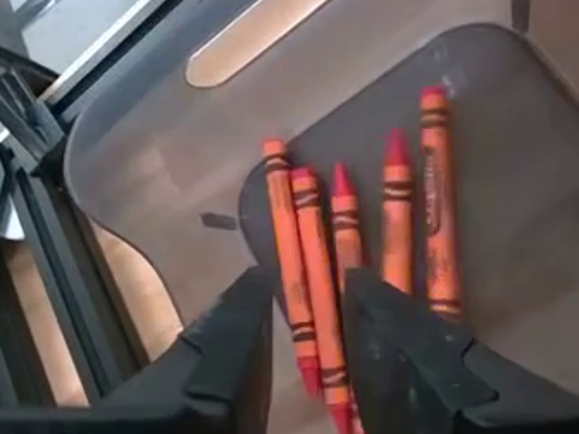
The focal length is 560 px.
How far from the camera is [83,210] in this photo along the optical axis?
250 mm

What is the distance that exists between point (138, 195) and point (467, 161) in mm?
136

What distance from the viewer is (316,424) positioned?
19.8 centimetres

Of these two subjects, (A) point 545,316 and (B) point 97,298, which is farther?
(B) point 97,298

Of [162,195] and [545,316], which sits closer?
[545,316]

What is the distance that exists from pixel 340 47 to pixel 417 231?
0.076 meters

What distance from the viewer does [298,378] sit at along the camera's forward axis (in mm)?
202

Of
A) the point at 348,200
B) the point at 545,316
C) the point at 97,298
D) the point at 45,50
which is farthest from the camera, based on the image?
the point at 45,50

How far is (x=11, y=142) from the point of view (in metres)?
0.242

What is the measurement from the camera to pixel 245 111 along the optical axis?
22.4cm

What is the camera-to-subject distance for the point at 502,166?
7.25 inches

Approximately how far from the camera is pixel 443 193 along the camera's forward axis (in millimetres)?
183

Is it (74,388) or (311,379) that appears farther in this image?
(74,388)

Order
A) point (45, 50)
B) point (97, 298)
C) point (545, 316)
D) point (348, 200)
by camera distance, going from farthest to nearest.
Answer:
point (45, 50) → point (97, 298) → point (348, 200) → point (545, 316)

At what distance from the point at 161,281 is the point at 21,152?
85 mm

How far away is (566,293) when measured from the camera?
0.173 meters

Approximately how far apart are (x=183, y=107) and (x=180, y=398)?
19.2 centimetres

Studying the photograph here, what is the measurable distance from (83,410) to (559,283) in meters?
0.168

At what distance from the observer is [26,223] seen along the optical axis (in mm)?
238

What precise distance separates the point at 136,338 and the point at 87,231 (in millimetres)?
53

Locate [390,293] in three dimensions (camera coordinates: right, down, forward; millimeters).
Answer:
(16, 12, 93)

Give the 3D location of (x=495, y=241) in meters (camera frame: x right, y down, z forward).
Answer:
(0.065, 0.008, 0.183)

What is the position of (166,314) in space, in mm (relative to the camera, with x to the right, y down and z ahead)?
(-51, 40, 229)
